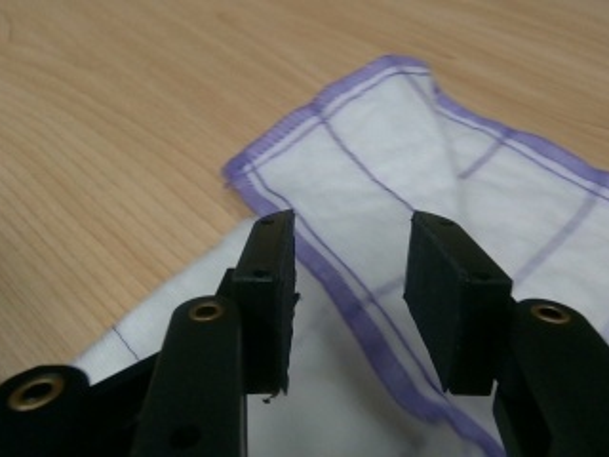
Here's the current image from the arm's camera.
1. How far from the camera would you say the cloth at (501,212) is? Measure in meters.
Around 0.174 meters
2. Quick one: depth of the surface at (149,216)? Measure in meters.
Around 0.176 meters
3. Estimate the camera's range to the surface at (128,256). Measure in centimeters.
Around 16.4 centimeters
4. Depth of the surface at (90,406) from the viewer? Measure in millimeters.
Around 61 millimeters
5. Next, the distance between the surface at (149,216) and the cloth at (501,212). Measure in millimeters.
Around 149 millimeters
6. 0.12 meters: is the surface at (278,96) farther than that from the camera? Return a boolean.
True
